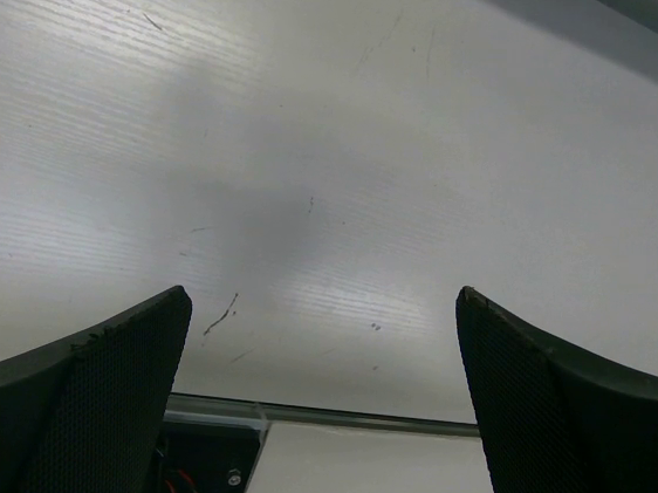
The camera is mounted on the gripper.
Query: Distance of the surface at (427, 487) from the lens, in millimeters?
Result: approx. 457 millimeters
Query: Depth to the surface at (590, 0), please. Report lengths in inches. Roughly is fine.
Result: approx. 13 inches
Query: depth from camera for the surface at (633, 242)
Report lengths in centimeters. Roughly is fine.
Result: approx. 43 centimeters
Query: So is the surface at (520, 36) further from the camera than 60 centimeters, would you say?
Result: nope
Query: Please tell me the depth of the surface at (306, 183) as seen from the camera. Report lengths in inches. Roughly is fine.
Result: approx. 13 inches
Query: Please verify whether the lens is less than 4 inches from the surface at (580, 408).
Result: yep
